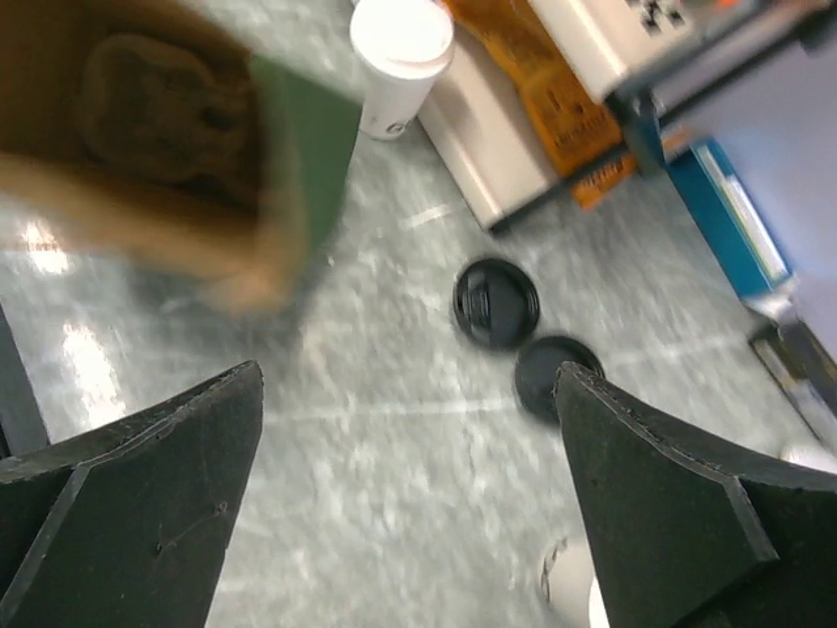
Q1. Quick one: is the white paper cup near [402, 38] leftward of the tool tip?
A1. Yes.

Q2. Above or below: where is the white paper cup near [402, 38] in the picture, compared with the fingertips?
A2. Above.

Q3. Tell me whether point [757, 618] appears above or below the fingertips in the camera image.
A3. Below.

